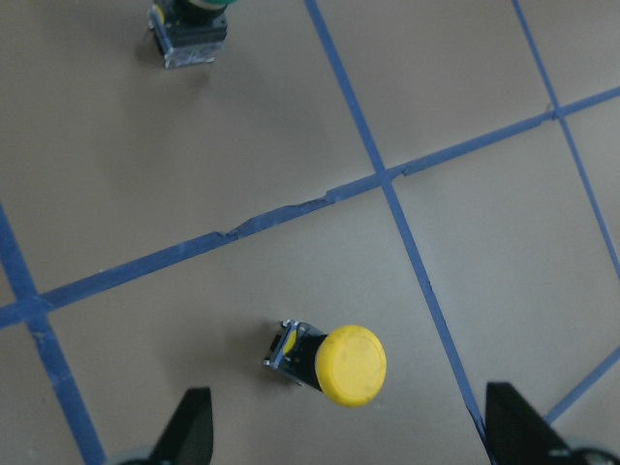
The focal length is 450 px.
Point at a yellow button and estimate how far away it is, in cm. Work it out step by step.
Position in the image: (352, 363)
Edges: (350, 325), (350, 406)
Size in pixels = 406 − 325 = 81 px
Actual size ≈ 3.5 cm
Distance = focal length × actual size / size in pixels = 450 × 3.5 / 81 = 19.4 cm
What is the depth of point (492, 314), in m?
0.36
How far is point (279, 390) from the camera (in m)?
0.28
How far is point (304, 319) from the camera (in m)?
0.29
